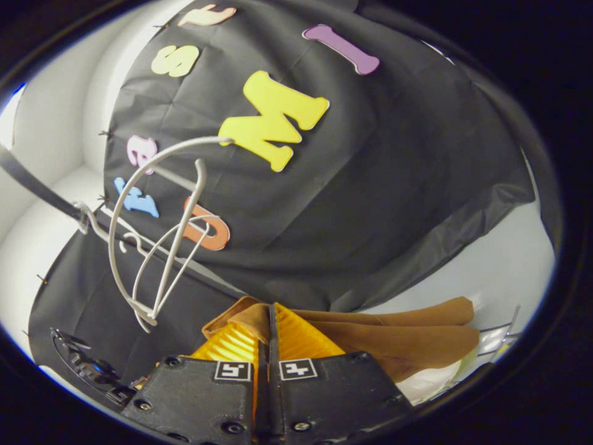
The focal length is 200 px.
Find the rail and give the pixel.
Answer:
(33, 182)

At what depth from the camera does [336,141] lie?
0.61 meters

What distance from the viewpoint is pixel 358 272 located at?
3.595 feet

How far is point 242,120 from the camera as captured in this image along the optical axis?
0.57 meters

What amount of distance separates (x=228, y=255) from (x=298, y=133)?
0.75 metres

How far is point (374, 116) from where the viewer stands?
553 mm

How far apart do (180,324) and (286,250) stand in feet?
2.73

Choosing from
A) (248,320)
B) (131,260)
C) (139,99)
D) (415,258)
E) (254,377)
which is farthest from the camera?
(415,258)

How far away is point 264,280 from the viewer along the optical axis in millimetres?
1125

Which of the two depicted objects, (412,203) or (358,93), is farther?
(412,203)

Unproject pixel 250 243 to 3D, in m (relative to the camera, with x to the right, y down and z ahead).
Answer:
(-0.217, 0.112, 0.917)

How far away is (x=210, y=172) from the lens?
0.68 meters

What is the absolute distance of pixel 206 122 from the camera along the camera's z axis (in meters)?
0.57

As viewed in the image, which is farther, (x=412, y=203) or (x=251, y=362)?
(x=412, y=203)

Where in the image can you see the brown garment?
(404, 343)

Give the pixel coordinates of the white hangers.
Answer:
(157,247)

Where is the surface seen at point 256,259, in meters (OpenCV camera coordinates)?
(-0.205, 0.219, 0.986)

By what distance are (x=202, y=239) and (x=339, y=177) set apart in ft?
2.36

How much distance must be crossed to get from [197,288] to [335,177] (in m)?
0.86

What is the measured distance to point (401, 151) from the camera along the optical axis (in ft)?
2.08
